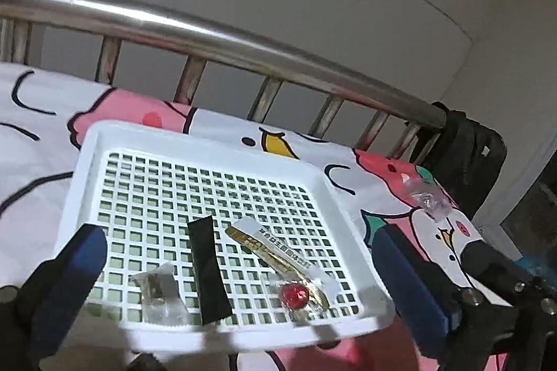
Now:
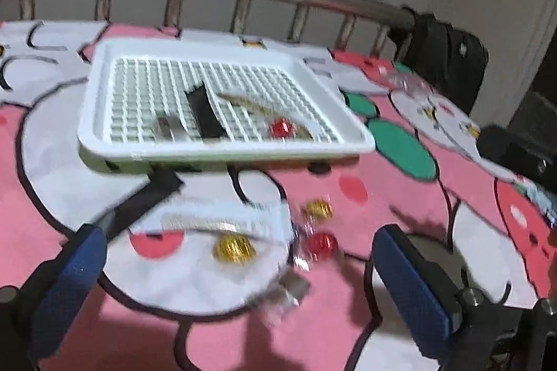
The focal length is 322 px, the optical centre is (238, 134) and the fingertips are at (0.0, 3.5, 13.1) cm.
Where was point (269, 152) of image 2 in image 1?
[279, 345]
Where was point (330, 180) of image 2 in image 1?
[338, 353]
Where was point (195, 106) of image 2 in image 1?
[196, 248]
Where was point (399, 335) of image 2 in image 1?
out of view
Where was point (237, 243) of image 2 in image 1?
out of view
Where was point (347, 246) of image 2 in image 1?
out of view
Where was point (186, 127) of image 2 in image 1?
[182, 282]
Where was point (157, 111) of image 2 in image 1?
[149, 250]
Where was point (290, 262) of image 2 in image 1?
out of view
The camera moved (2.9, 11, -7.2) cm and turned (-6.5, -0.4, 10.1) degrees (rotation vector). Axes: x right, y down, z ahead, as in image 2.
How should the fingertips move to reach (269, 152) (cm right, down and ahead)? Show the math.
In image 1: (279, 345)
Lens distortion: too large to triangulate
Depth ≈ 29.0 cm
Right of the camera = (x − centre x) × depth / focal length = (269 − 238) × 29.0 / 322 = 2.8 cm
Down from the camera = (y − centre y) × depth / focal length = (152 − 134) × 29.0 / 322 = 1.6 cm
From the fingertips = (right, down, depth) − fingertips = (2.8, 1.6, 29.0) − (0.0, 3.5, 13.1) = (2.8, -1.9, 15.9) cm
Between the fingers? no
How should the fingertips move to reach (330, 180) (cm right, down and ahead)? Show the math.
In image 1: (338, 353)
Lens distortion: too large to triangulate
Depth ≈ 33.4 cm
Right of the camera ≈ 9.9 cm
Down from the camera ≈ 4.9 cm
From the fingertips = (right, down, depth) − fingertips = (9.9, 4.9, 33.4) − (0.0, 3.5, 13.1) = (9.9, 1.4, 20.3) cm
Between the fingers? no
